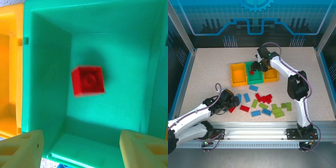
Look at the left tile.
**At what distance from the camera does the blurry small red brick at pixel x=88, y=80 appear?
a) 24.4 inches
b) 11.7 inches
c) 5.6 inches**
c

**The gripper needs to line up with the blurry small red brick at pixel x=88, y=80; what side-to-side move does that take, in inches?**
0.3 inches right

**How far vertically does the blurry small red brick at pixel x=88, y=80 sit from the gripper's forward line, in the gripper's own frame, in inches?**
0.5 inches up

